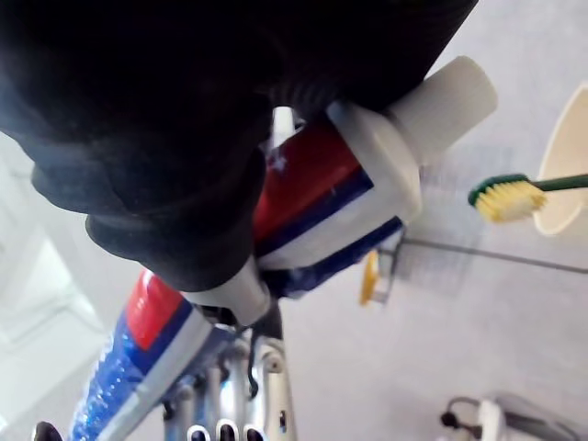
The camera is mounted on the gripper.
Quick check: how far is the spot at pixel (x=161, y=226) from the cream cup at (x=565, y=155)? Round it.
Looks like 36 centimetres.
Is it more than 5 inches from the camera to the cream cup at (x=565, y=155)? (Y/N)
Y
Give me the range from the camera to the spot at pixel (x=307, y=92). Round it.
The depth is 7 centimetres.
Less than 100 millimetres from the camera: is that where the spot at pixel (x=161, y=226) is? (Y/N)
Y
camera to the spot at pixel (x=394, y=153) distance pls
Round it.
Close to 8 centimetres.
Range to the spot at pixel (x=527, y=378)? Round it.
55 centimetres, roughly.
